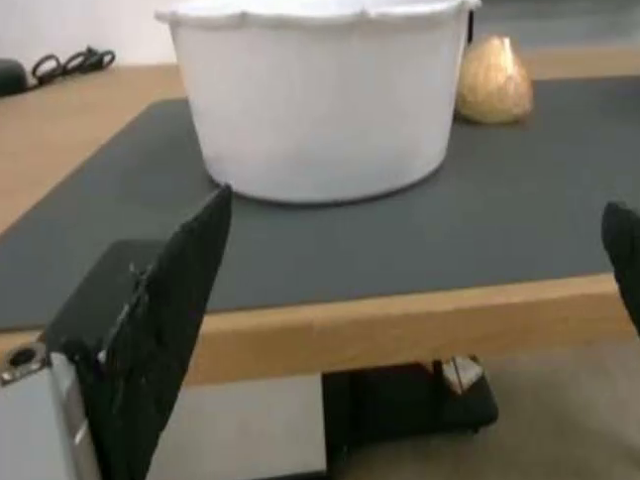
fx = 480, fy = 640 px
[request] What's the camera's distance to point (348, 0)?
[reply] ~17.9 inches
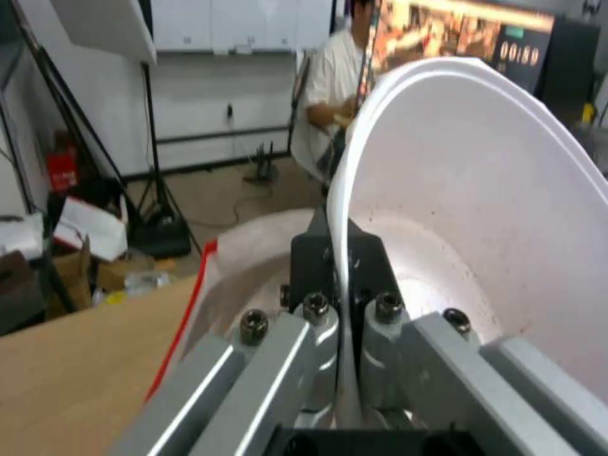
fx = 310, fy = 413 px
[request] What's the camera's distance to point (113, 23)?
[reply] ~49.3 inches
